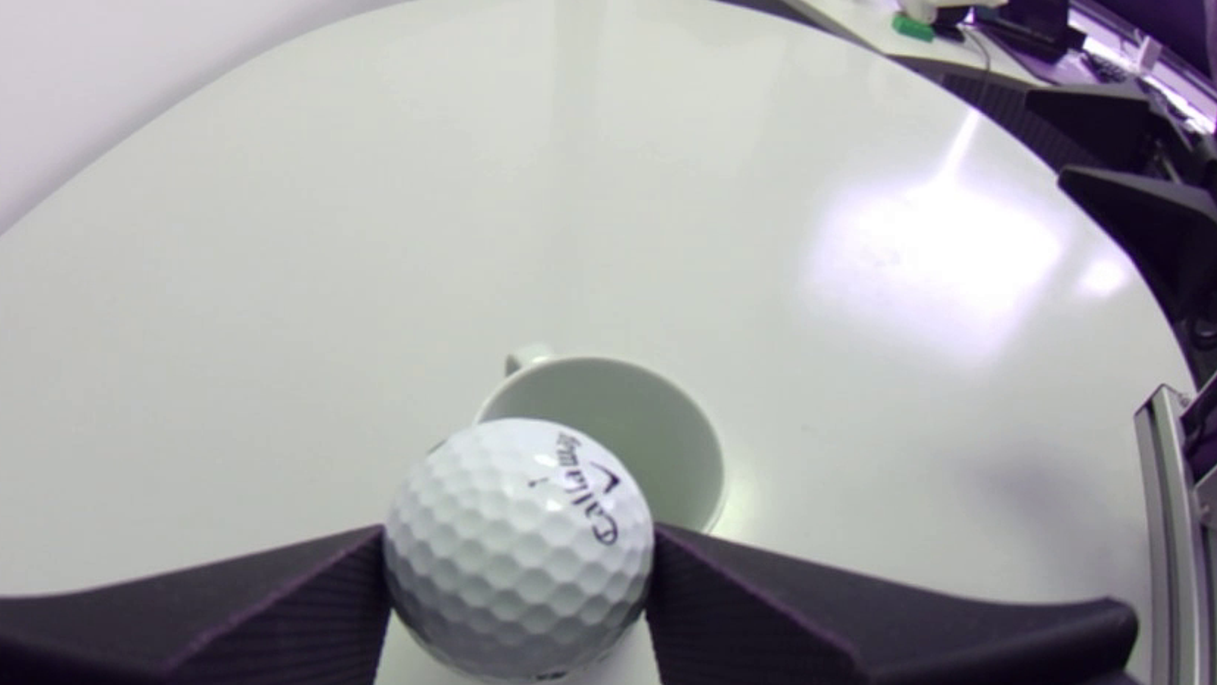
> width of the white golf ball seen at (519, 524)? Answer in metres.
0.048m
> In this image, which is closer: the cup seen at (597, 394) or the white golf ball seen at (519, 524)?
the white golf ball
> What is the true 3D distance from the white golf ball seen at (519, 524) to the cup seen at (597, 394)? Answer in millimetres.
125mm
